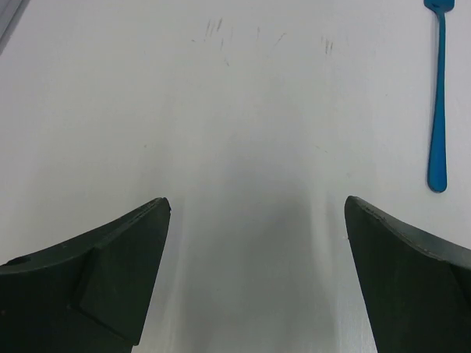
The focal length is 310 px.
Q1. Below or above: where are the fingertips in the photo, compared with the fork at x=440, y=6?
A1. below

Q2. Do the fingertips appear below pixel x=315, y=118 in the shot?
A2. yes

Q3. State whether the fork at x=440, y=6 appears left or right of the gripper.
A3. right

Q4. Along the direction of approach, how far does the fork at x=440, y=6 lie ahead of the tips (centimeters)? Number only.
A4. 17.8

